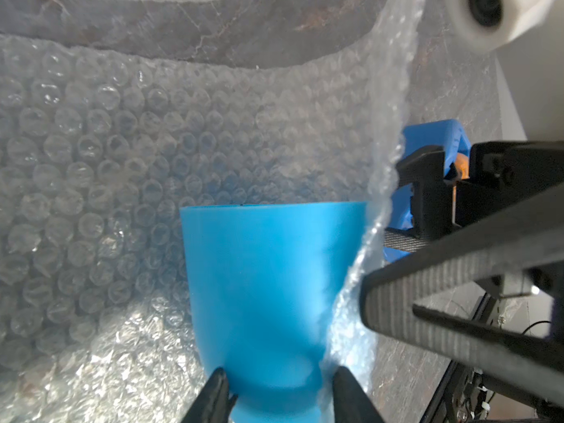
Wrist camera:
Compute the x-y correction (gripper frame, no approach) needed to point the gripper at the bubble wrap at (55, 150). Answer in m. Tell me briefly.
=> It's 0.087 m to the left and 0.063 m up.
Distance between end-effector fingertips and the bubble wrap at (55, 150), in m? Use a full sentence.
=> The distance separating the bubble wrap at (55, 150) from the fingertips is 0.116 m.
